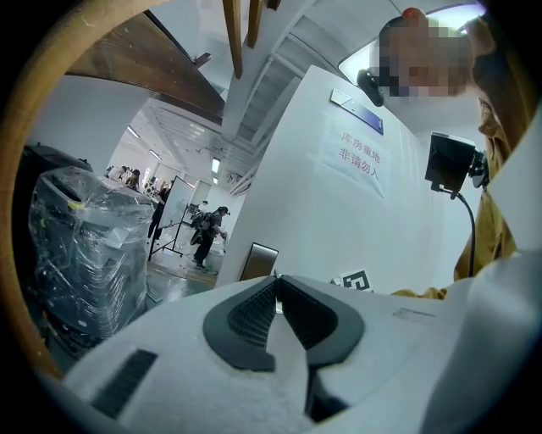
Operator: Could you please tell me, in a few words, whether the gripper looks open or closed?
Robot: Closed, or nearly so.
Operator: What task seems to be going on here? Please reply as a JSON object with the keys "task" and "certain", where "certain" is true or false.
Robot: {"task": "possibly opening or closing a white door with a hand-held gripper", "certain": false}
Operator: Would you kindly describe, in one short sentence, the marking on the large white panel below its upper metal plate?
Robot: It has two lines of red Chinese characters reading "库房重地 非请勿入".
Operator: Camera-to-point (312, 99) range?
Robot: 36.2 cm.
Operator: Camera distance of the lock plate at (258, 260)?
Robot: 30.4 cm.
